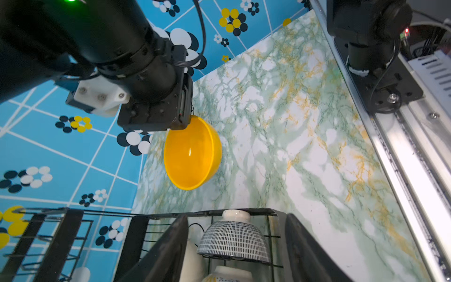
### How far in front of the end effector tip, along its axis, is the black-and-white patterned bowl at pixel (x=232, y=240)? I need it in centimeters. Tell me briefly.
It's 6.4 centimetres.

### Report the black-and-white patterned bowl at pixel (x=232, y=240)'s offset above or below the gripper's aim line in the end effector's frame. I need it in centimeters. Tell me briefly.
Estimate: 12.5 centimetres down.

